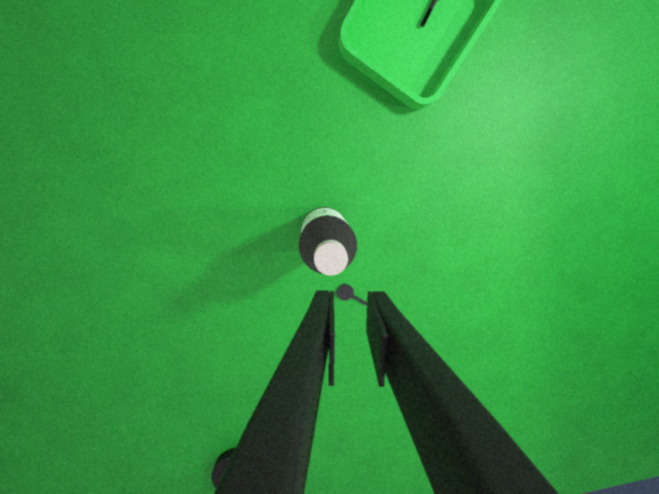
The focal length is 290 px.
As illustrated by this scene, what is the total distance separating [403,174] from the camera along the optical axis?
0.41 meters

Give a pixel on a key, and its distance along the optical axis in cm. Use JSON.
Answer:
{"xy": [348, 293], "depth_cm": 43.8}

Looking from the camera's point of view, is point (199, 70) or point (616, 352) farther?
point (616, 352)

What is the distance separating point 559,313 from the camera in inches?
18.51

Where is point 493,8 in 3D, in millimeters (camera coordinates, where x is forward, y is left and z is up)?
(339, -195, 283)

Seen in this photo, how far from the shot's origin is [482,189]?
16.38 inches

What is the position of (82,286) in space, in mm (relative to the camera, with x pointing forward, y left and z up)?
(416, 359, -58)

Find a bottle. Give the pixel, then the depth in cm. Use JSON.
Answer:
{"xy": [327, 250], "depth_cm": 25.2}

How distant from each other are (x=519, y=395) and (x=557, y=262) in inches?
9.62

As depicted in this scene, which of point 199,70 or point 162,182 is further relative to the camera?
point 162,182

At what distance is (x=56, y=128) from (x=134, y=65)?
131 mm

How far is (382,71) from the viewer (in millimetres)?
348

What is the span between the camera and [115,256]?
1.340 feet

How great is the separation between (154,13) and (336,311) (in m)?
0.45

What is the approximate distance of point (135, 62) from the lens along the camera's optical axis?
35.5cm

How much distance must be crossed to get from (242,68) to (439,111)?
26.4 centimetres

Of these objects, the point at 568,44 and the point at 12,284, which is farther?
the point at 12,284

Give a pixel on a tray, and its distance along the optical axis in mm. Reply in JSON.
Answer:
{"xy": [412, 43], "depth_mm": 365}

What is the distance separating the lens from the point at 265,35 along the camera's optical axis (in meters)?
0.36

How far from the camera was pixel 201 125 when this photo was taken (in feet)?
1.23

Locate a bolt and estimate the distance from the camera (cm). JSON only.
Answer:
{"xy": [428, 12], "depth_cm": 35.2}
